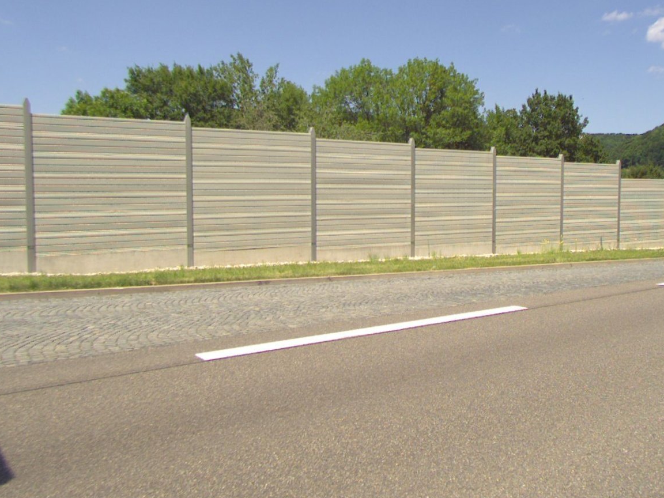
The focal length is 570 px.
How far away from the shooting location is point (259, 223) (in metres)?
17.8

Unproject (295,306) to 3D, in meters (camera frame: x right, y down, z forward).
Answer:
(-0.60, 0.94, 9.82)

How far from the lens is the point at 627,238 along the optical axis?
86.8 ft

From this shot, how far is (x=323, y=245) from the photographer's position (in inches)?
745

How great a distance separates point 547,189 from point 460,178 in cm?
483

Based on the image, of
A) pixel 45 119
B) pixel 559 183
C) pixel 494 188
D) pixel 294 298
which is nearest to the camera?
pixel 294 298

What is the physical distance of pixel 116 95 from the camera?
42366 millimetres

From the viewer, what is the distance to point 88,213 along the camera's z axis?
1561 cm

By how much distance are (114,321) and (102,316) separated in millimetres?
551

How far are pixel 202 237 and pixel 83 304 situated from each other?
717 centimetres

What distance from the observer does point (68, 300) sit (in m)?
10.7

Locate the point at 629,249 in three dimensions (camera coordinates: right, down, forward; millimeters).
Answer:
(12691, 19, 23763)

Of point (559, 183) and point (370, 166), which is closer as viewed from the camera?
point (370, 166)

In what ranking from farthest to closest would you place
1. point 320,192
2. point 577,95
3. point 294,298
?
point 577,95 → point 320,192 → point 294,298

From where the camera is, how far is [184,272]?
13.7 meters

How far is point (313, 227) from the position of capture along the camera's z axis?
18.7 meters

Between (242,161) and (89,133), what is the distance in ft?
13.9

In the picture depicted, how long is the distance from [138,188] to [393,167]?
858 centimetres

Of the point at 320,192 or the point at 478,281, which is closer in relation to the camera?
the point at 478,281

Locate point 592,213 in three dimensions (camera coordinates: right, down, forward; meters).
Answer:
(11.88, -1.54, 25.36)

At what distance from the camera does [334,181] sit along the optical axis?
1893 cm

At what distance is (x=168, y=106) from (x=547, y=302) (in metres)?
39.2
